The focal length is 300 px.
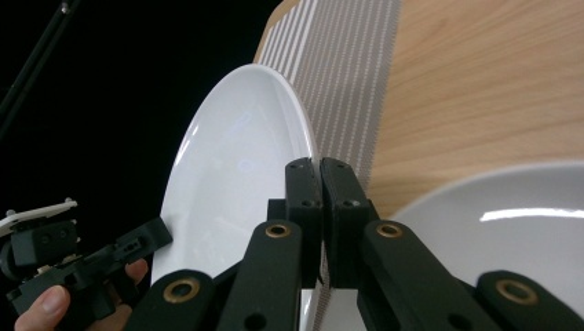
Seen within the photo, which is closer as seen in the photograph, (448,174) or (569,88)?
(569,88)

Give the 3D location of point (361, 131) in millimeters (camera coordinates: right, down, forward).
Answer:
(56, -27, 241)

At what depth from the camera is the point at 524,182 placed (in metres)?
0.124

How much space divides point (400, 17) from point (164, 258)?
280mm

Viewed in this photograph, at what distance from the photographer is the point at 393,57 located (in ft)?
0.800

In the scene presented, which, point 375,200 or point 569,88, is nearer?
point 569,88

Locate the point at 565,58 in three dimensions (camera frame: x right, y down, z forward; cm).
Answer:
(13.1, -5.1, 14.3)

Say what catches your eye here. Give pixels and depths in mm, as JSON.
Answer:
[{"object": "plate", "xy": [234, 166], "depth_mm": 216}]

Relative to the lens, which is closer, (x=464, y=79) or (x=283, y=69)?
(x=464, y=79)

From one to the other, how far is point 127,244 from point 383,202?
196 mm

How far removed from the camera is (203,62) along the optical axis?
1.001 metres

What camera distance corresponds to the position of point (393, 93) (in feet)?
0.749

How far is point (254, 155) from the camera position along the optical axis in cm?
19.9

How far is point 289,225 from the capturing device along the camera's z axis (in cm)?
7.2

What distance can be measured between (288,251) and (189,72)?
3.407ft

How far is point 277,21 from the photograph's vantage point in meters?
0.531

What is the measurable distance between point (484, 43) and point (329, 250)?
0.176 metres

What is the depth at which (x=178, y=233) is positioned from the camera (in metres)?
0.240
